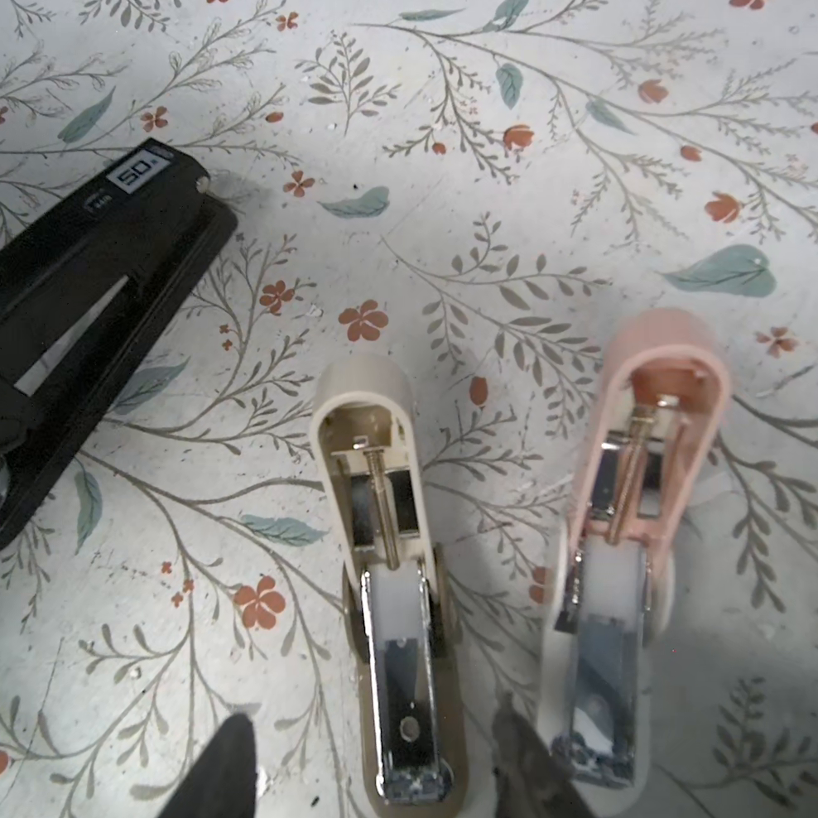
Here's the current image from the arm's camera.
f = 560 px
Question: Taking x as the pixel column, increasing rightward, which object would argmax over x return: the opened cream plastic stapler at (386, 546) or the open black stapler at (92, 289)?
Answer: the opened cream plastic stapler

Question: Suppose the robot spins its wrist half a turn around the camera's viewing axis. Would the opened cream plastic stapler at (386, 546) then appear right or left of the open black stapler at (92, 289)?
Answer: left

Question: If a horizontal line sweeps down the photo from its top edge, which would it touch first, the opened cream plastic stapler at (386, 546) or the open black stapler at (92, 289)?
Answer: the open black stapler

